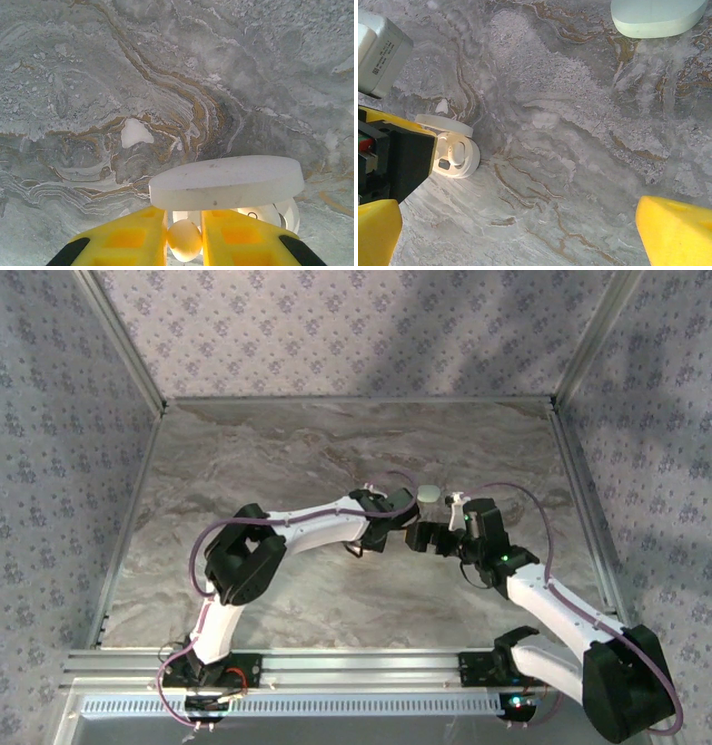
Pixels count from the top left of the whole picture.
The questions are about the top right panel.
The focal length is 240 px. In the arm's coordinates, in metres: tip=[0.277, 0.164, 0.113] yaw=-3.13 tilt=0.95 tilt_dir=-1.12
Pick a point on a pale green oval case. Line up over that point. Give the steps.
Pale green oval case: at (660, 2)
Spot straight below the gripper: (586, 211)
Gap right in the picture ≈ 0.074 m
Gap up in the picture ≈ 0.129 m
Picture right, in the arm's axes = (cos(yaw), sin(yaw)) = (cos(-3.13), sin(-3.13)) = (-1.000, -0.012)
Picture up, in the arm's axes = (-sin(yaw), cos(yaw)) = (0.012, -1.000)
Move = gap right * picture right + gap up * picture up = 0.074 * (-1.000, -0.012) + 0.129 * (0.012, -1.000) = (-0.072, -0.130) m
Target = tip + move = (0.277, 0.164) + (-0.072, -0.130) = (0.205, 0.034) m
Length of the move = sqrt((-0.072)^2 + (-0.130)^2) = 0.149 m
Already lined up (within 0.02 m)? 0.149 >= 0.02, so no
